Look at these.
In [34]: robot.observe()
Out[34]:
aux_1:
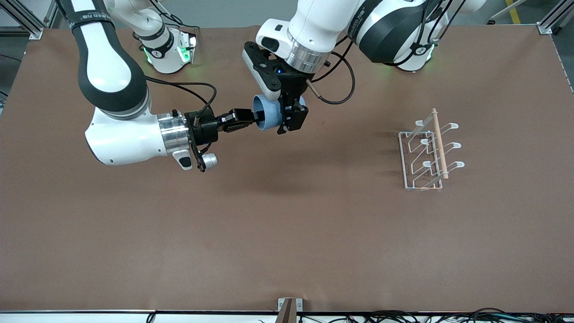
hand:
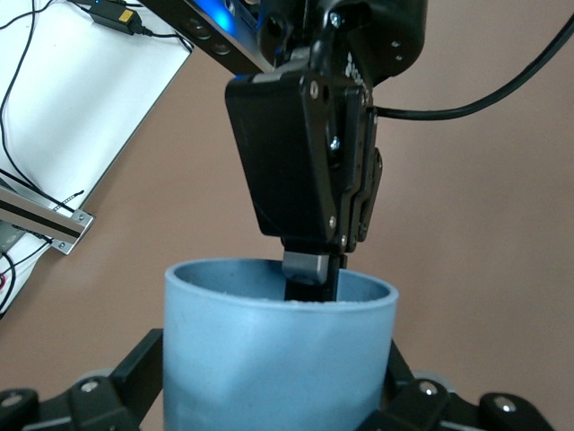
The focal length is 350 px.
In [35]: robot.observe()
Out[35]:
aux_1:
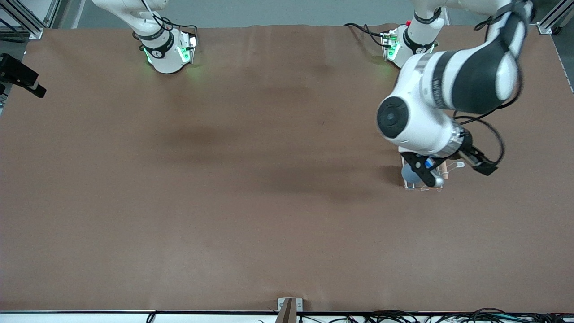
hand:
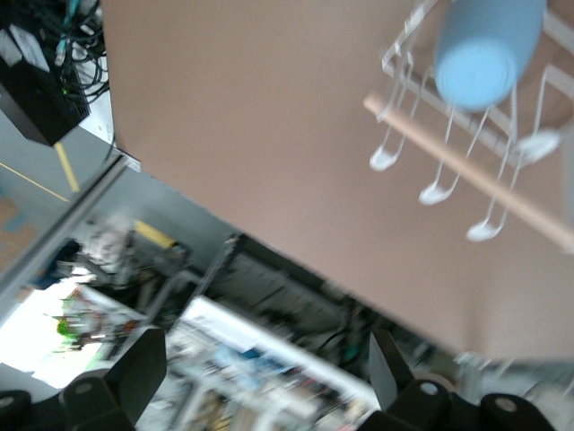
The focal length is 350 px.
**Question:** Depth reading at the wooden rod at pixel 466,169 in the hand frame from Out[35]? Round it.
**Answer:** It's about 29 centimetres away.

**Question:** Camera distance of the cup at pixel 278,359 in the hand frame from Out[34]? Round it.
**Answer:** Depth: 10 centimetres.

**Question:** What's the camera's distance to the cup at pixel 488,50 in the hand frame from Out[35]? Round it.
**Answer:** Roughly 23 centimetres from the viewpoint.

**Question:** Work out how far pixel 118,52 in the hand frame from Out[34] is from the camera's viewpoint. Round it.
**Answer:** Its depth is about 73 centimetres.

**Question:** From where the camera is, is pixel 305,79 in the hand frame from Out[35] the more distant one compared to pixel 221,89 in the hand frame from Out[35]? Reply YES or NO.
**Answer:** NO.

